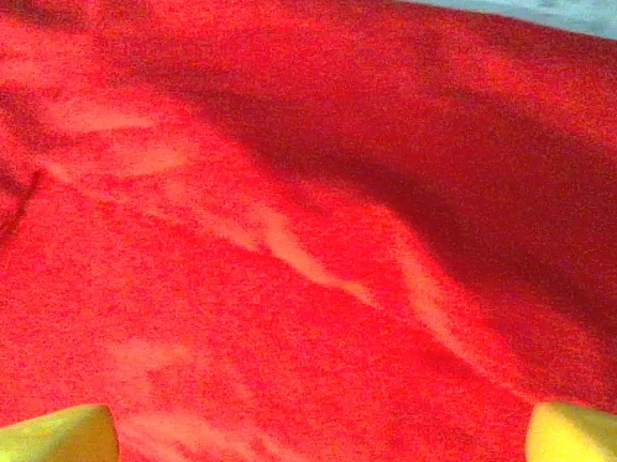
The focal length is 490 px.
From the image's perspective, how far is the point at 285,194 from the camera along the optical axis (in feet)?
0.537

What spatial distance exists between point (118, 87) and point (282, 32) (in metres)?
0.070

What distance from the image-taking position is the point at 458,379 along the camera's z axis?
16.0cm

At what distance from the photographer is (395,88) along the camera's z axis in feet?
0.513

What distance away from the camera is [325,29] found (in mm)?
164

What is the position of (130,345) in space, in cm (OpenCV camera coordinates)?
(-8.0, 5.2, 21.6)

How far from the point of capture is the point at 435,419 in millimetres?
163

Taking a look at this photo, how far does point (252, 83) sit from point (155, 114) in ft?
0.134

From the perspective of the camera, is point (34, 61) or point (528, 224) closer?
point (528, 224)

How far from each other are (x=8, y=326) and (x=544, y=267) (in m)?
0.248

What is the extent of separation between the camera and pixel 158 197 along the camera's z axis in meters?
0.198

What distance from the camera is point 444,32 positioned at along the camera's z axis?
149mm

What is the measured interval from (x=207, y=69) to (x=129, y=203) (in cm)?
6.8

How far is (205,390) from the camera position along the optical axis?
201 mm

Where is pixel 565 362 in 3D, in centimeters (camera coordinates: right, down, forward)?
(7.4, 3.8, 13.7)

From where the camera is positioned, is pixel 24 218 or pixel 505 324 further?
pixel 24 218

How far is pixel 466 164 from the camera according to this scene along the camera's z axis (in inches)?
5.82

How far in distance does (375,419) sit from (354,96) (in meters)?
0.113

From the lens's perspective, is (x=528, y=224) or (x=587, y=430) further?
(x=528, y=224)

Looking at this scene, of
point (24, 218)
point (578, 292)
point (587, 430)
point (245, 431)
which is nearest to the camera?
point (587, 430)

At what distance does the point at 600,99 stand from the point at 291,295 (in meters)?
0.118

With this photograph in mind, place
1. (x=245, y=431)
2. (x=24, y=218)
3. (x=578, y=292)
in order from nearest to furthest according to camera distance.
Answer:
(x=578, y=292), (x=245, y=431), (x=24, y=218)

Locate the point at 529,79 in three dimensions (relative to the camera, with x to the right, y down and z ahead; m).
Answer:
(0.064, -0.044, 0.139)
